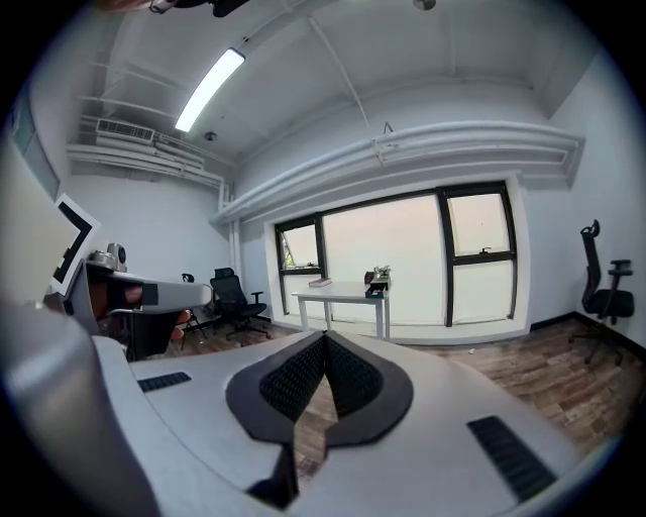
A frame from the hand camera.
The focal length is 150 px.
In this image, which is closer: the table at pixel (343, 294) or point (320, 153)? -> the table at pixel (343, 294)
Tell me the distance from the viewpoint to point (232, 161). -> around 2.55 meters
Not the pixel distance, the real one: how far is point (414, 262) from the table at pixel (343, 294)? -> around 1.10 meters
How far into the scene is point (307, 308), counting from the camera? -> around 2.46 meters
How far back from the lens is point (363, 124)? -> around 1.48 meters
